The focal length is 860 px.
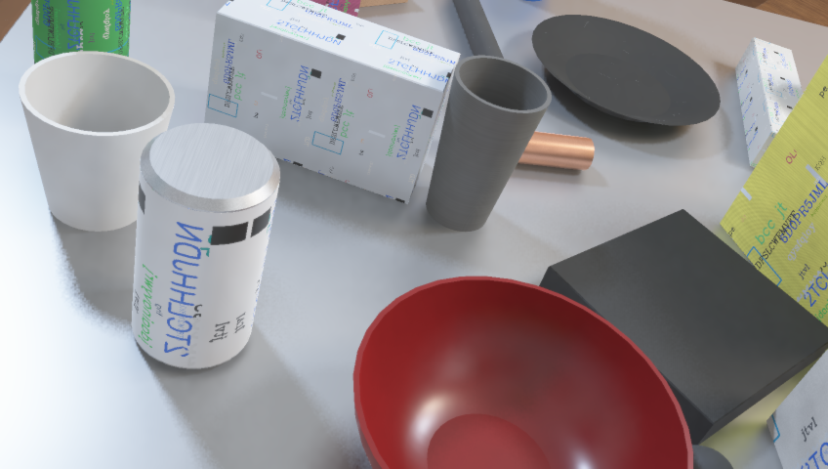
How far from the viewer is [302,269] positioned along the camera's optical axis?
0.548m

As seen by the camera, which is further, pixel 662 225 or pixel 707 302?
pixel 662 225

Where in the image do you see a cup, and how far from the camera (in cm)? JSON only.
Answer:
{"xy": [482, 138], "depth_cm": 55.4}

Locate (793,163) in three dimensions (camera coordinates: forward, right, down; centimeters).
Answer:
(63.4, 27.9, -5.2)

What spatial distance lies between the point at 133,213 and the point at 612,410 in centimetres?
31.0

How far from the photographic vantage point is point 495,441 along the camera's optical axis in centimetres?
48.0

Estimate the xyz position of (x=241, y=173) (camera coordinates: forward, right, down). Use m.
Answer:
(0.411, -0.082, -0.029)

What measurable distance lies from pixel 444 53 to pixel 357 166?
3.92 inches

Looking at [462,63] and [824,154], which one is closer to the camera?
[462,63]

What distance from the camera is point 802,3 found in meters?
2.024

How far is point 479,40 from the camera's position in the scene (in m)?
0.791

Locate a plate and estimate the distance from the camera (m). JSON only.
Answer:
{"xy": [625, 70], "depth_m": 0.860}

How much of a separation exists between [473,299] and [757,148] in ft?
1.378

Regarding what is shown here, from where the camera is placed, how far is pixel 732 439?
20.93 inches

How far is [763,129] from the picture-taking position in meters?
0.786

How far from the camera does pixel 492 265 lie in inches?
23.49

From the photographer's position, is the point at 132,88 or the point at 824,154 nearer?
the point at 132,88

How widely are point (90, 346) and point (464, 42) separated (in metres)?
0.492

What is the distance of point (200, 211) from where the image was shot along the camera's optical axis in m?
0.392
